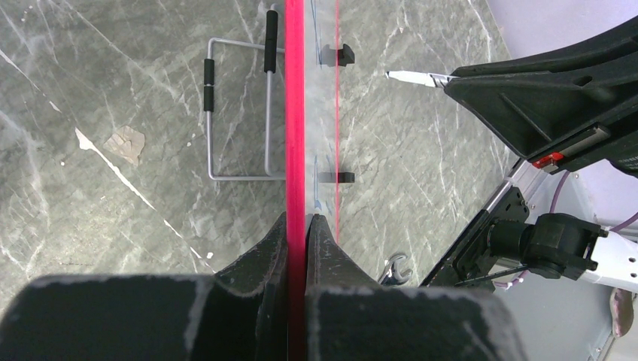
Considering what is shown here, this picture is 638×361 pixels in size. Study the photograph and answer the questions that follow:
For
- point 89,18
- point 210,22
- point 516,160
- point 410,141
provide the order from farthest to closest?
point 516,160 → point 410,141 → point 210,22 → point 89,18

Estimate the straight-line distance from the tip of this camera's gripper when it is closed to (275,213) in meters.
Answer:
0.242

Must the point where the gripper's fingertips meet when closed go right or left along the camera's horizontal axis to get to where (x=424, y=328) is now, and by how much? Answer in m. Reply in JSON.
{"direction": "right", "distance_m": 0.017}

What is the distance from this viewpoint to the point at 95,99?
303 millimetres

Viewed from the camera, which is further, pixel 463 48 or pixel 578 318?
pixel 578 318

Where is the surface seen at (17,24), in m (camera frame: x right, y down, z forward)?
(-0.258, -0.136, 0.277)

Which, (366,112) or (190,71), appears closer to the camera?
(190,71)

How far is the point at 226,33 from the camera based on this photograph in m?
0.354

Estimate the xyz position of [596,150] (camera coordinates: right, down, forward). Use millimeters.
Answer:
(180, -21, 208)

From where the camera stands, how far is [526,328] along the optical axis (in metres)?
0.621

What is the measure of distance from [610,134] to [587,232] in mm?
302

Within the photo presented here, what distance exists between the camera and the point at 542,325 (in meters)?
0.645

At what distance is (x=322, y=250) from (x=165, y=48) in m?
0.319

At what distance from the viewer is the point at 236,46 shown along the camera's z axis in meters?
0.360

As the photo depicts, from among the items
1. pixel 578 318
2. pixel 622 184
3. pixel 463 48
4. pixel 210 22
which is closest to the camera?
pixel 210 22

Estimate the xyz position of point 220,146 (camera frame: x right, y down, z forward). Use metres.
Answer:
(-0.107, -0.040, 0.355)

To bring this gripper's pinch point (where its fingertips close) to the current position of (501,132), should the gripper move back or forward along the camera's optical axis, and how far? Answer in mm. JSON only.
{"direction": "forward", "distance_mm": 91}

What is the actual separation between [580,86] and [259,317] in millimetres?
233

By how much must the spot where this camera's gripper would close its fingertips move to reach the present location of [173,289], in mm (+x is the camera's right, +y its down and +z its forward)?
(-9, -6, -115)

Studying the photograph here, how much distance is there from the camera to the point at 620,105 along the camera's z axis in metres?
0.188

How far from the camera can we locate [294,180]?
0.105 meters

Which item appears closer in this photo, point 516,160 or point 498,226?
point 498,226

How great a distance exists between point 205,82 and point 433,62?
0.341 m

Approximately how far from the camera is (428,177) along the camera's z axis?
1.624ft

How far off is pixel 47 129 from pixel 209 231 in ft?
0.565

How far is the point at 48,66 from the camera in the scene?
0.286 m

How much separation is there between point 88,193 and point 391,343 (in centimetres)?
35.1
